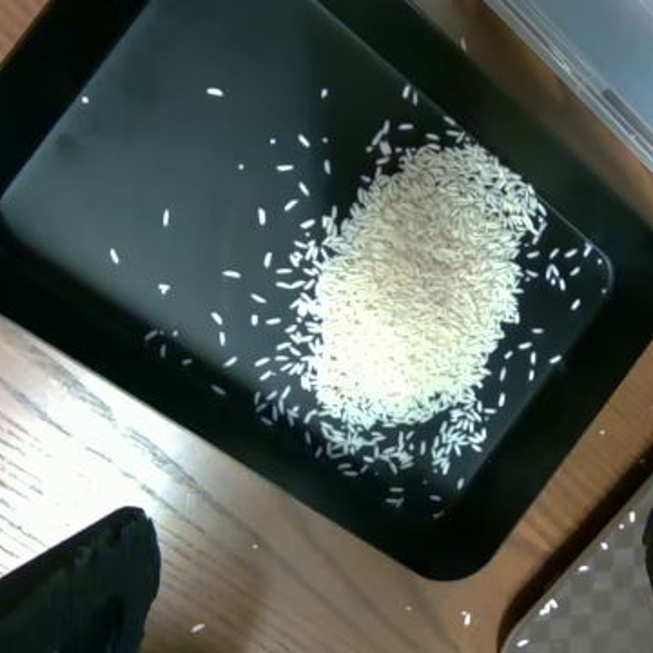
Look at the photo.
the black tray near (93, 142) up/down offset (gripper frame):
Up 3 cm.
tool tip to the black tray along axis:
18 cm.
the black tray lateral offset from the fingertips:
Left 13 cm.
